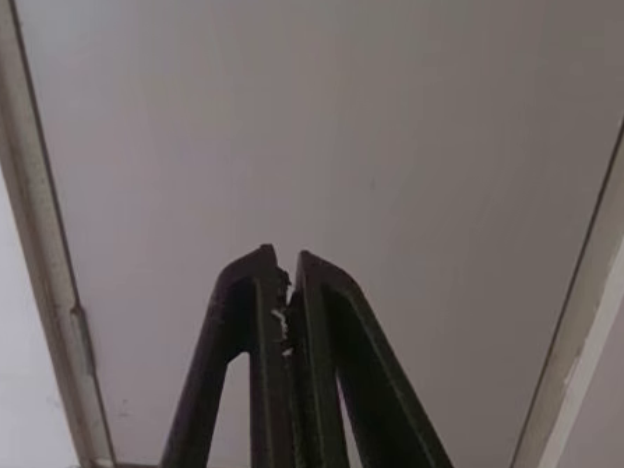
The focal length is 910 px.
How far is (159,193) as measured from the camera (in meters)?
0.855

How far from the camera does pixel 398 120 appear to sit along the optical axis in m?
0.804

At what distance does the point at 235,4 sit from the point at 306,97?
102 mm

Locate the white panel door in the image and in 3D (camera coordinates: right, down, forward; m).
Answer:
(341,87), at (0.022, -0.123, 0.782)

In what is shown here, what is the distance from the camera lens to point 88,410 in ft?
3.522

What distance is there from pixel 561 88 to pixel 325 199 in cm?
22.2

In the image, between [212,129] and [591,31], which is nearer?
[591,31]

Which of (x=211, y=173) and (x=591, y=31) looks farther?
(x=211, y=173)

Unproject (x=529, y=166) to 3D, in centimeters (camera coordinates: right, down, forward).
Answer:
(18.9, -5.8, 83.6)

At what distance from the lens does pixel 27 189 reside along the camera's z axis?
2.772 ft

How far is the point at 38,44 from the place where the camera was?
75.2 cm

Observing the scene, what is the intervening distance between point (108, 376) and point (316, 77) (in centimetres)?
46.1

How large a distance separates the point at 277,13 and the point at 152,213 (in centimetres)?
23.8

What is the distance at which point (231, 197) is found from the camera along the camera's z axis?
2.822ft

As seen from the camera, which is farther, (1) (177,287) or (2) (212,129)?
(1) (177,287)

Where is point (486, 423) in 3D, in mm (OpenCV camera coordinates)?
(202, 222, 1079)

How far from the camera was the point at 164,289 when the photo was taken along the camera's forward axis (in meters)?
0.940

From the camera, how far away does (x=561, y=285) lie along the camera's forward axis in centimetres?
93.1
